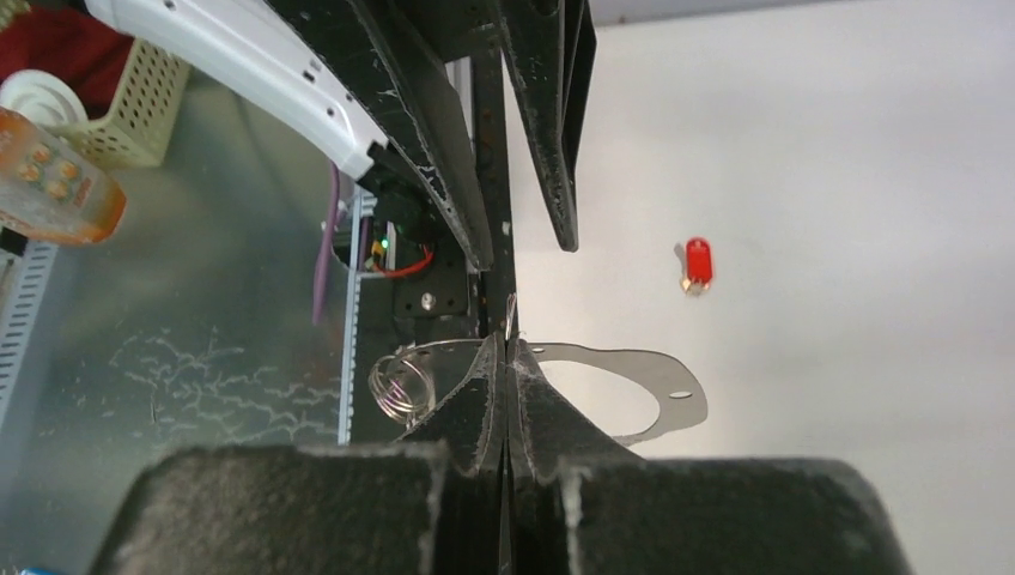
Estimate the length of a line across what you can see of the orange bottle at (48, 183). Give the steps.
Real span: about 9.4 cm
Edge pixels: (18, 230), (70, 149)
Span in the image = sqrt((70 - 18)^2 + (230 - 149)^2) = 96 px
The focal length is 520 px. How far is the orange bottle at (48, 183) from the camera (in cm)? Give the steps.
Depth = focal length * real span / span in the image = 520 * 9.4 / 96 = 50.9 cm
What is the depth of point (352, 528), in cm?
3.0
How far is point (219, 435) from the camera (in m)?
0.463
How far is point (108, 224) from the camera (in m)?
0.542
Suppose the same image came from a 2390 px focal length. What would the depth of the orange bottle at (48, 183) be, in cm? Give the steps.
Depth = focal length * real span / span in the image = 2390 * 9.4 / 96 = 234.0 cm
